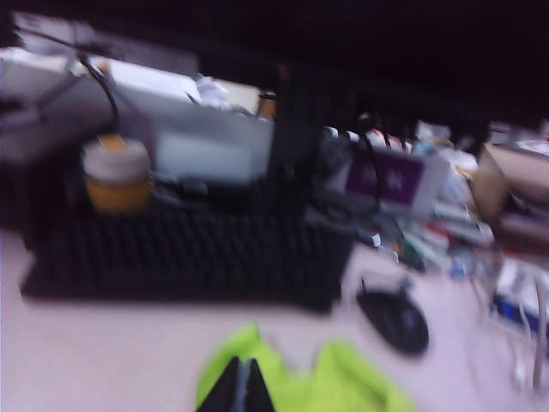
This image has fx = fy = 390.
Input: my fingertips and the rag near (343, 387), less than 20 cm apart? (Y/N)
Output: N
